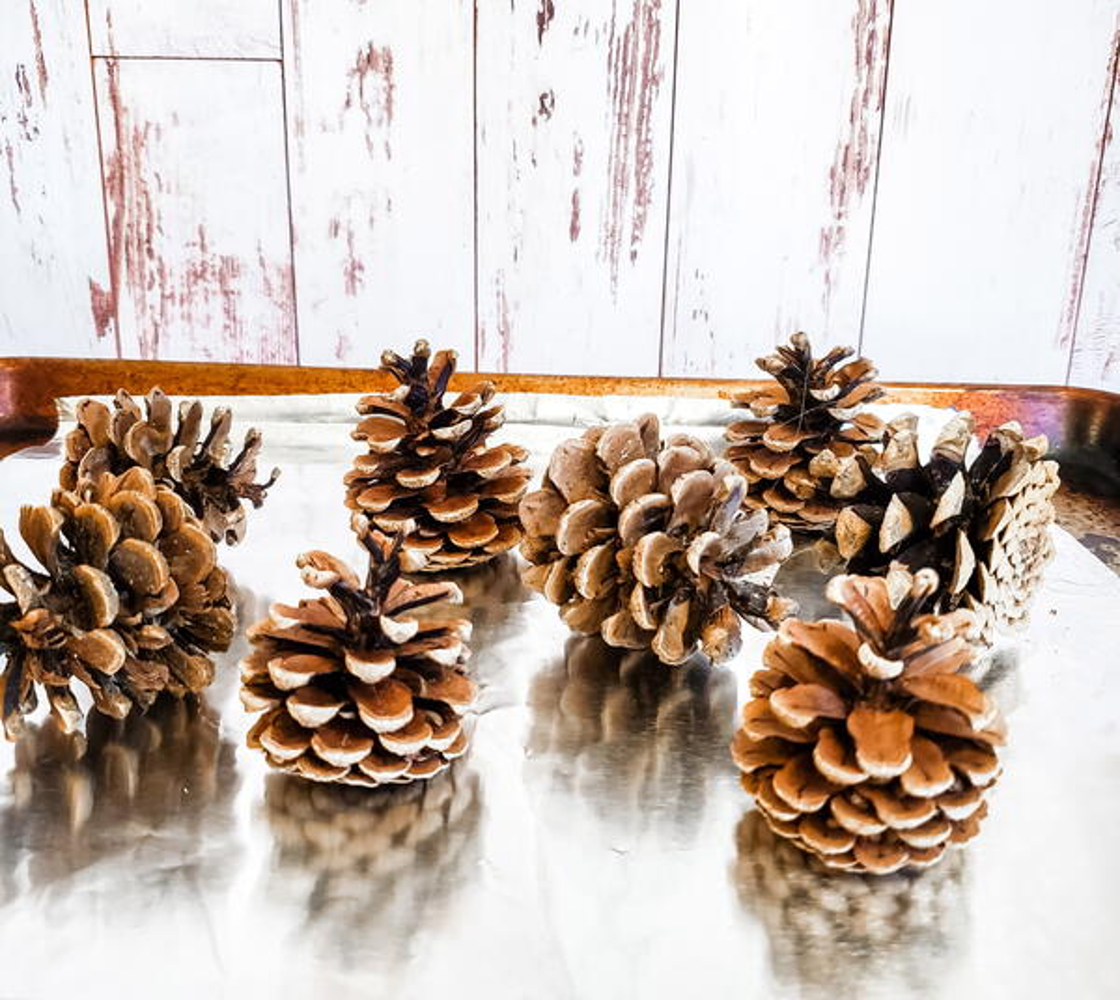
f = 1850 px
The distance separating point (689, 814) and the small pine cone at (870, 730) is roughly 56 mm.
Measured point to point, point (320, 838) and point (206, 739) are 52 mm apart.
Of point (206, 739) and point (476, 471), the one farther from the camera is point (476, 471).
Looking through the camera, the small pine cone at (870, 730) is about 387 mm away.
